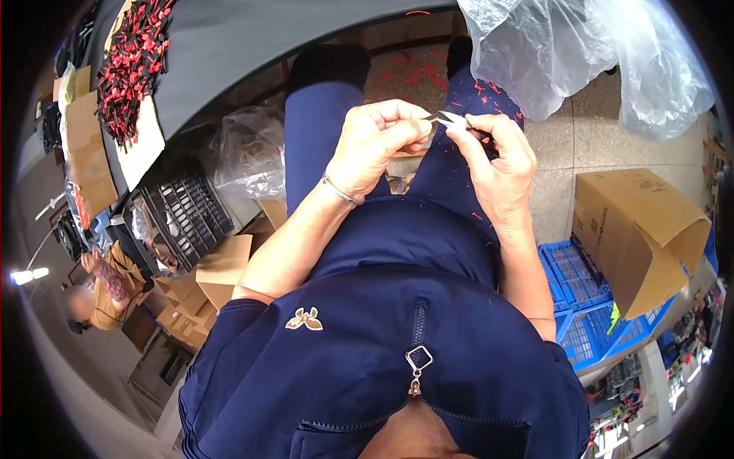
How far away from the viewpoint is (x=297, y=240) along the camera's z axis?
252mm

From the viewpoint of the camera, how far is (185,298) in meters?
1.314

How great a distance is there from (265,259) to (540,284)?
36.3cm

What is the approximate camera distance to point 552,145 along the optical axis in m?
0.786

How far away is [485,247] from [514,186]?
0.485 ft

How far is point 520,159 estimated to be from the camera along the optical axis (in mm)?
177

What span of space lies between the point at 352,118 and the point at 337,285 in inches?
6.21

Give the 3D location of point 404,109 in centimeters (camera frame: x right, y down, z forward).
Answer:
(2.9, -11.6, 21.4)

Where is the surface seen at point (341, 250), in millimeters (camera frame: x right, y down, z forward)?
(-42, 31, 291)

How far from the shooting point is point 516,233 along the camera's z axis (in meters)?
0.227

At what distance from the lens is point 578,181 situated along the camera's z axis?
799 mm

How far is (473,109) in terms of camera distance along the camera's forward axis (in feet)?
0.931

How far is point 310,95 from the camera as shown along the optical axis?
0.972 feet

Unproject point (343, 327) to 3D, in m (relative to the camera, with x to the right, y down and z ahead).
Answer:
(-0.024, 0.076, 0.165)

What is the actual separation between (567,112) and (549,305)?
3.043 ft

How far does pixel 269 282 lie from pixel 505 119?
31.9 cm

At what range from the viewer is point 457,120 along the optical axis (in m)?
0.208
